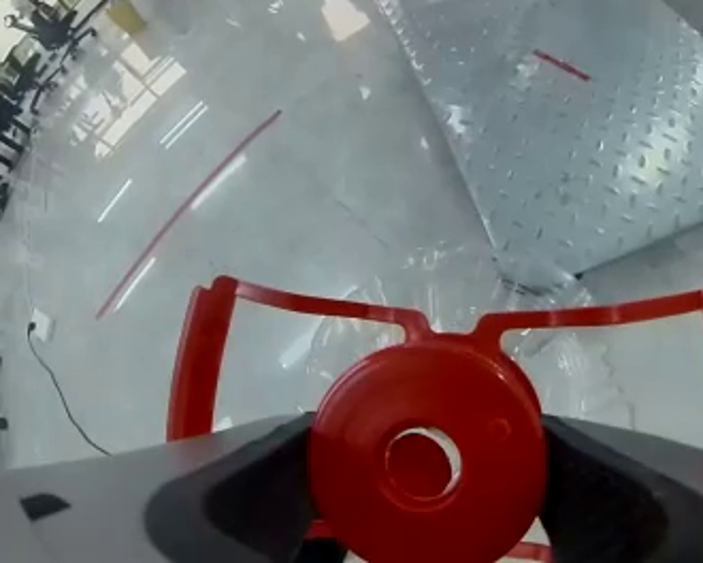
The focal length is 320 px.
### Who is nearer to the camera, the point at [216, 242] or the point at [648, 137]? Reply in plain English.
That would be the point at [648, 137].

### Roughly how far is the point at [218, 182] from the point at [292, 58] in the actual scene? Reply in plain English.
Close to 19.7 in.

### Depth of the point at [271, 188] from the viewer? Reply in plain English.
Roughly 32.5 in from the viewpoint.

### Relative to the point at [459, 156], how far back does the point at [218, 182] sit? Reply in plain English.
18.8 in, approximately.

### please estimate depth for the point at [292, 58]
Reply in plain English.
The point at [292, 58] sits about 38.9 in away.

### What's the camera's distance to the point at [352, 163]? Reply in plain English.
Roughly 29.5 in.

